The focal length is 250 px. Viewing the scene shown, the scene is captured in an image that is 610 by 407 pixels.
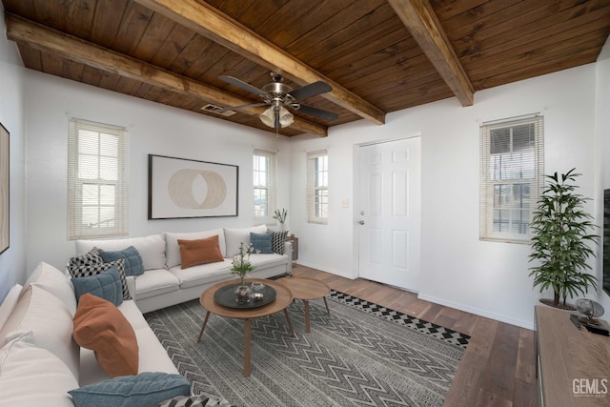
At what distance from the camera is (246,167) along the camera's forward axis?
457 centimetres

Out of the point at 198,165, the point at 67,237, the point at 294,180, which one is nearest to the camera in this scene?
the point at 67,237

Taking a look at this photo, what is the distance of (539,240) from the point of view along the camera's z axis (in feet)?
7.70

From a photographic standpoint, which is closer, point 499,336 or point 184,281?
point 499,336

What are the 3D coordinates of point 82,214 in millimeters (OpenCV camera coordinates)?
(-2633, 135, 3006)

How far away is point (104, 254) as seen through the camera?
2.64 m

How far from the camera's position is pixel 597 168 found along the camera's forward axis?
2.30m

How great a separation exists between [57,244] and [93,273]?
1.14 m

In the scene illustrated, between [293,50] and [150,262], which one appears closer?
[293,50]

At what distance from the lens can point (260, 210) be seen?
488cm

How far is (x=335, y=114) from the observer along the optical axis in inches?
102

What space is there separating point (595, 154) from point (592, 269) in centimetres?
104

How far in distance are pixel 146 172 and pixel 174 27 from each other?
2.11 m

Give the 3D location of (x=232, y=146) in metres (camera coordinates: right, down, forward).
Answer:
(-1.26, -0.98, 4.38)

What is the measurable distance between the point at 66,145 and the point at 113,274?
1.81 metres

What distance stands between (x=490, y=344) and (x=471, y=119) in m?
2.42

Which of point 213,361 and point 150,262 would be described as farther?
point 150,262

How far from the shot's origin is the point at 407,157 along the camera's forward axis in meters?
3.73

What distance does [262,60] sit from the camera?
205 centimetres

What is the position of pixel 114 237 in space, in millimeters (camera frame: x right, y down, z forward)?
(-2404, 434, 3213)

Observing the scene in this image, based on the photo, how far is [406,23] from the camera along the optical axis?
5.43 ft

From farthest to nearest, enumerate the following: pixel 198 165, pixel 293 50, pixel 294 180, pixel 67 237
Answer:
pixel 294 180
pixel 198 165
pixel 67 237
pixel 293 50

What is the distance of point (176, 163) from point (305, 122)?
206 cm
